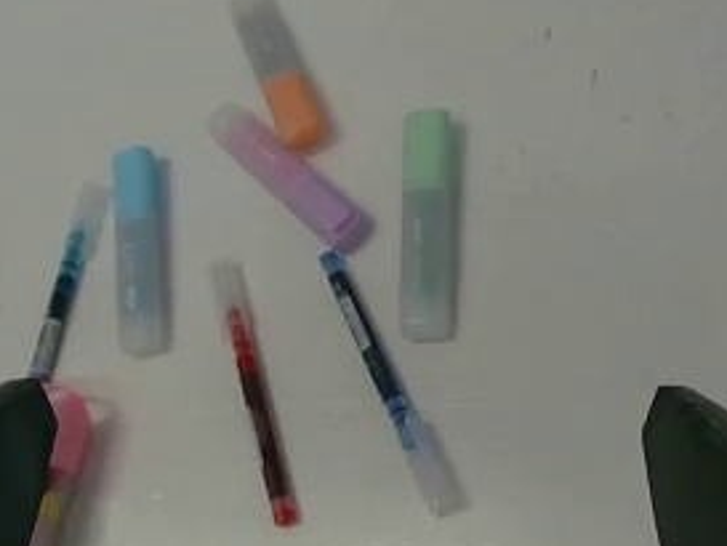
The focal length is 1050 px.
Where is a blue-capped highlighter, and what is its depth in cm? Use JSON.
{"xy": [142, 294], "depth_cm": 54.6}
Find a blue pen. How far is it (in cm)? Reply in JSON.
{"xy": [416, 435], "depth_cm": 46.9}
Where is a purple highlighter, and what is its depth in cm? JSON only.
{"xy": [248, 142], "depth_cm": 56.1}
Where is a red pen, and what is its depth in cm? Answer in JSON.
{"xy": [227, 275], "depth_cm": 53.7}
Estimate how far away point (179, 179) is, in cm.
57.1
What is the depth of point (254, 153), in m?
0.558
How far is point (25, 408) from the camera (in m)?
0.142
